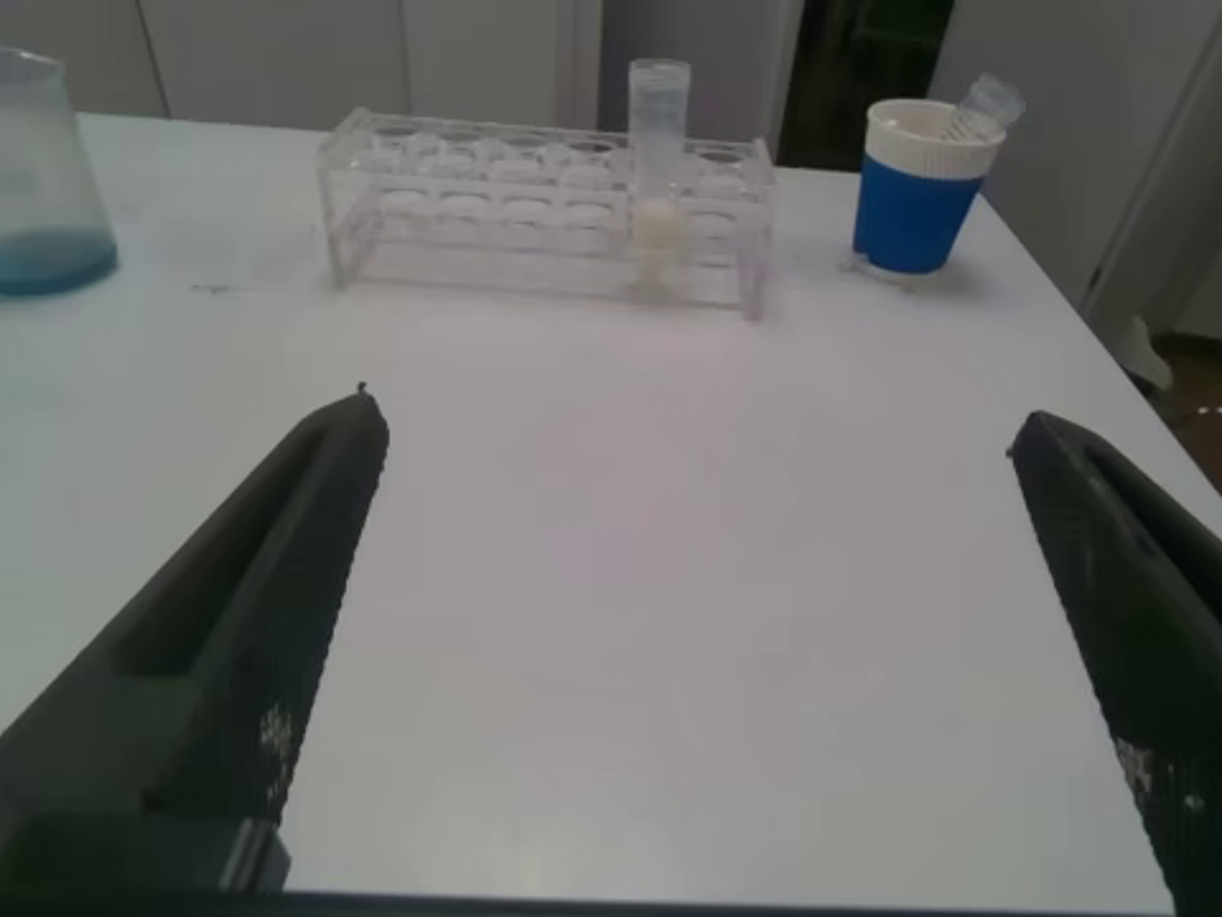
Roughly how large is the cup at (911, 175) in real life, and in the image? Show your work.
Actual size ≈ 10.5 cm
Edges: (866, 271), (945, 105)
Size in pixels = √((945 - 866)² + (271 - 105)²) = 184 px
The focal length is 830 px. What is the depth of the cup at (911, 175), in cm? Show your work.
Depth = focal length · actual size / size in pixels = 830 · 10.5 / 184 = 47.4 cm
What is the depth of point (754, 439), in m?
0.37
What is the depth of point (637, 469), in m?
0.35
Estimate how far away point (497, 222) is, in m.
0.46
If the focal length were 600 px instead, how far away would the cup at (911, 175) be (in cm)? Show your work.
Depth = focal length · actual size / size in pixels = 600 · 10.5 / 184 = 34.2 cm
